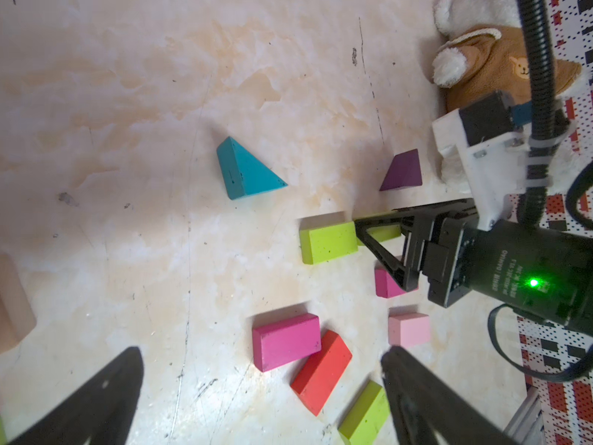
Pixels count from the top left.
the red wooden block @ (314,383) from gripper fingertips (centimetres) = 15
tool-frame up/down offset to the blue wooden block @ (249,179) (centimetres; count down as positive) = -3
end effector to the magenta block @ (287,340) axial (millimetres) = 79
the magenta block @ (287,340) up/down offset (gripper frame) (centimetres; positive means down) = 9
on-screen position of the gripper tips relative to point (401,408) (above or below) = above
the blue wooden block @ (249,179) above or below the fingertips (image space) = above
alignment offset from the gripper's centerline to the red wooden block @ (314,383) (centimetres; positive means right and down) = 4, 13
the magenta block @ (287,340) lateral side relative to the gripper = right
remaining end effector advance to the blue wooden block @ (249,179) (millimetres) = 112
